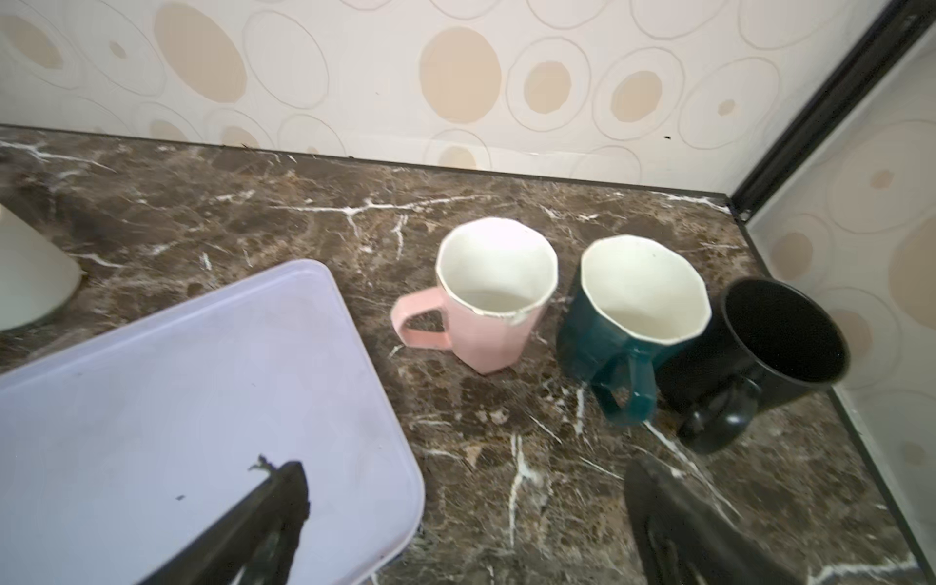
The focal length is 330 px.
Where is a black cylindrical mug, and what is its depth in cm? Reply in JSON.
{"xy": [758, 320], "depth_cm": 25.9}
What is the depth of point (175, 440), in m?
0.254
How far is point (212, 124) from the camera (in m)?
0.486
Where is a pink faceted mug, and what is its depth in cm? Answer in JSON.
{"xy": [495, 263], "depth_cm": 26.1}
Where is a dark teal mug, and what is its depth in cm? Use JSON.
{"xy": [638, 309], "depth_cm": 26.1}
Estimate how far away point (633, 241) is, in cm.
24.0
